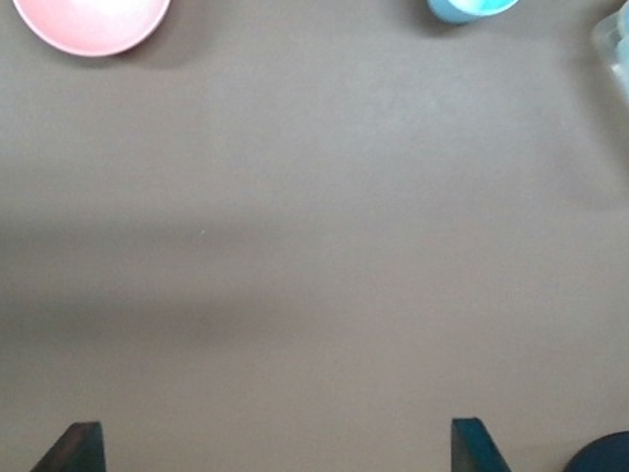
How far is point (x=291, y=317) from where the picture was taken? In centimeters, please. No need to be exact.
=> Roughly 56 centimeters
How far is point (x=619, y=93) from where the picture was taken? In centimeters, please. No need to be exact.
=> Roughly 54 centimeters
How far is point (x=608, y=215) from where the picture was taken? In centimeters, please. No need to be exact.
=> Roughly 56 centimeters
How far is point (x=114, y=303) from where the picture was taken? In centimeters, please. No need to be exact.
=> Roughly 56 centimeters
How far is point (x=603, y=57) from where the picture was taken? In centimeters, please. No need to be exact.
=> Roughly 53 centimeters
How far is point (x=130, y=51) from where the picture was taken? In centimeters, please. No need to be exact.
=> Roughly 52 centimeters
